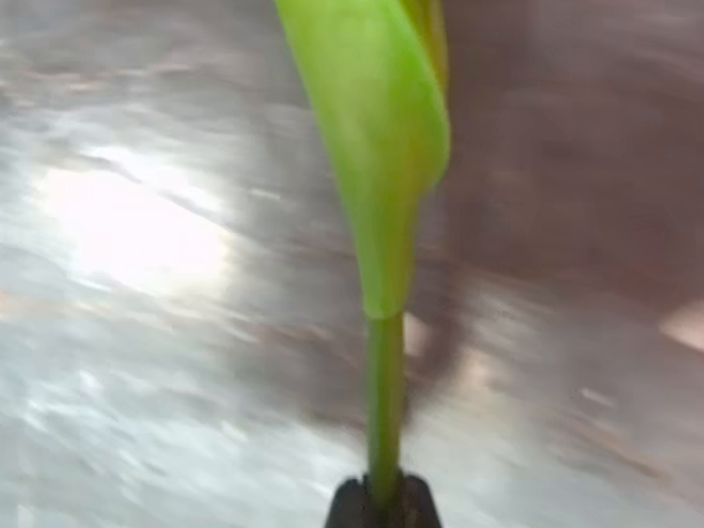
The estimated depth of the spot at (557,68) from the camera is 8.6 centimetres.
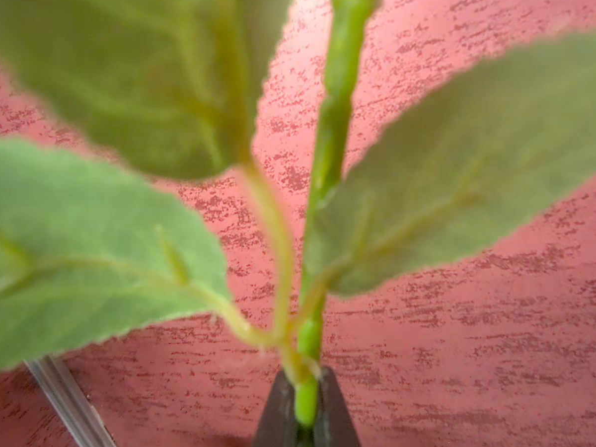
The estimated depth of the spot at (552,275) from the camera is 30.2 centimetres.
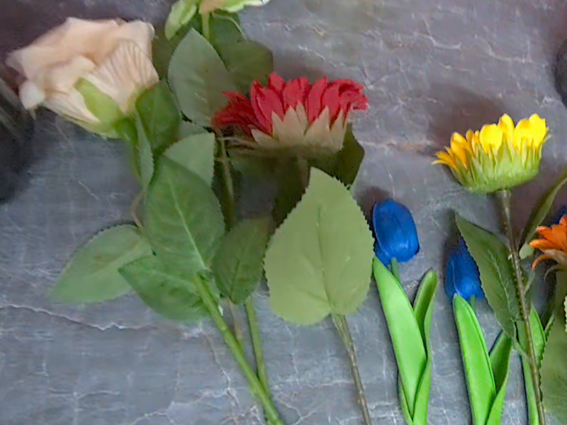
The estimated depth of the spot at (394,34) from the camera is 39.6 centimetres.
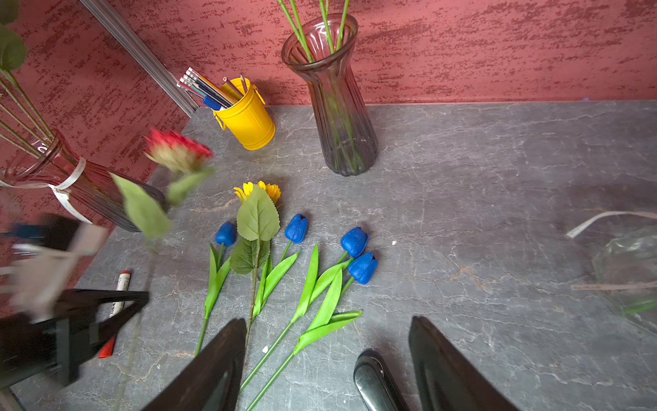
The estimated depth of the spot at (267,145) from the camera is 54.5 centimetres.
